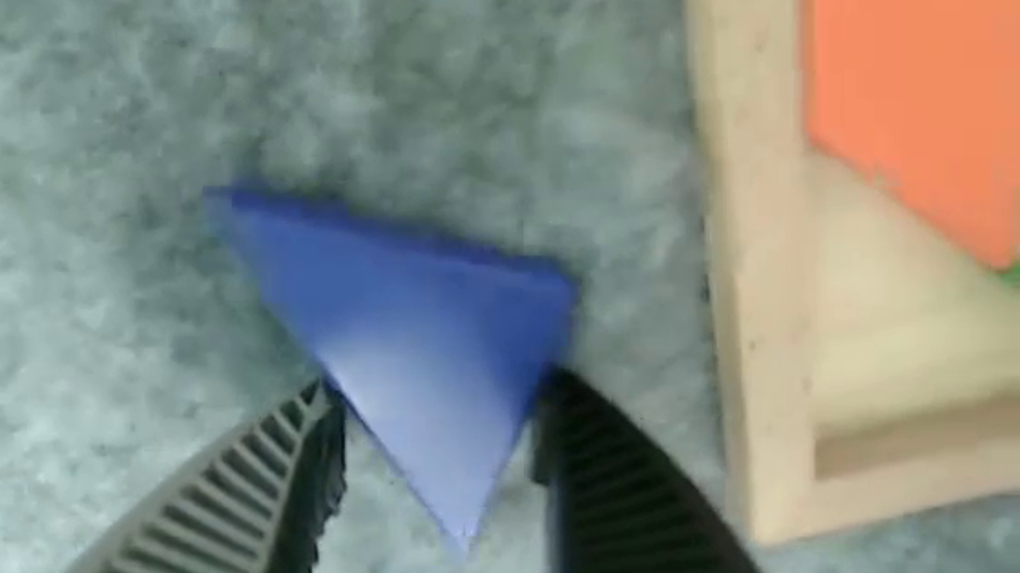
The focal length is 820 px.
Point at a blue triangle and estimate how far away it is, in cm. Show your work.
Location: (402, 318)
Edges: (327, 375), (491, 247)
Apparent size = sqrt((491 - 327)^2 + (375 - 247)^2) = 208 px
True size: about 2.6 cm
Distance from the camera = focal length * true size / apparent size = 820 * 2.6 / 208 = 10.2 cm
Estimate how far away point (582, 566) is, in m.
0.08
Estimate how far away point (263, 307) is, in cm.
10.3
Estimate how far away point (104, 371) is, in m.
0.10
